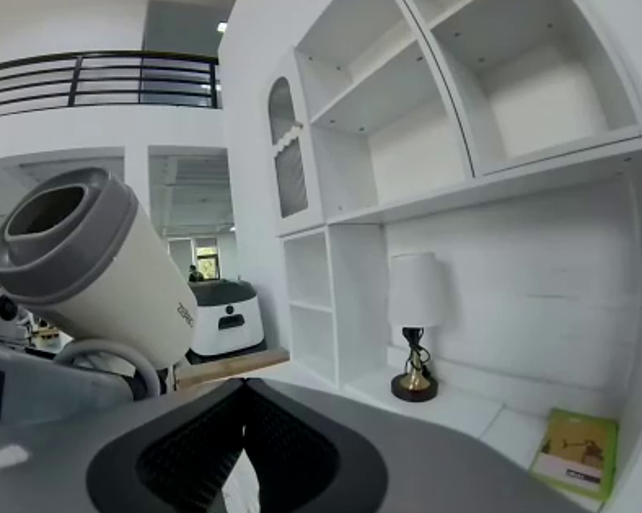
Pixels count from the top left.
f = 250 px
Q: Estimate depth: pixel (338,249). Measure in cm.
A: 73.8
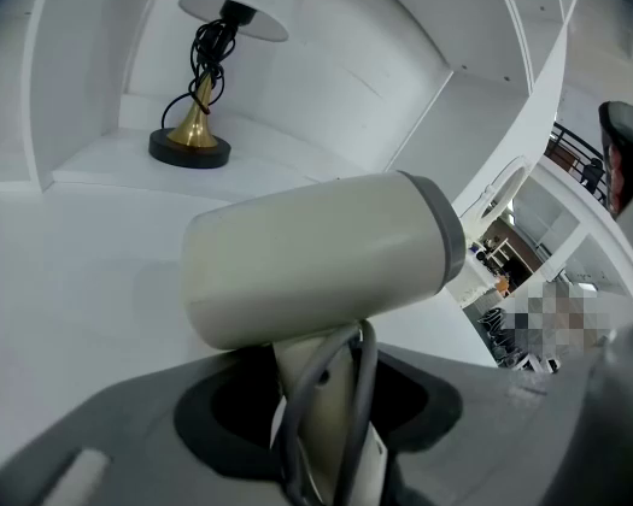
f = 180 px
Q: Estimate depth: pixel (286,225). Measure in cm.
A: 6.3
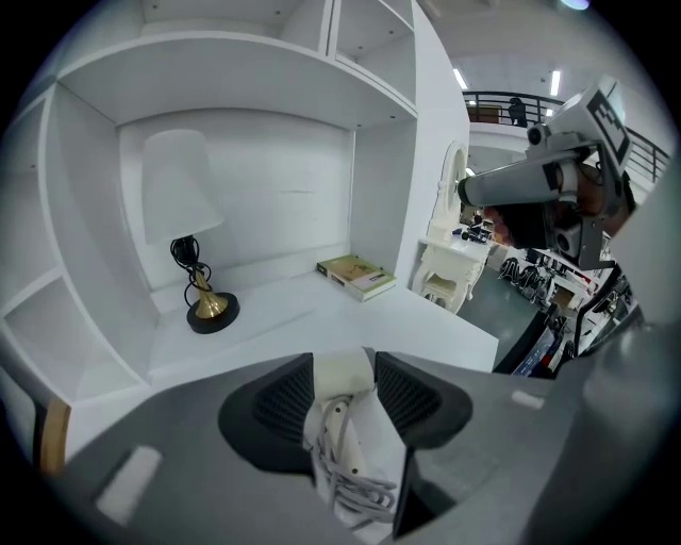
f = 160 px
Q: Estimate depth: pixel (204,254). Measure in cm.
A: 35.2
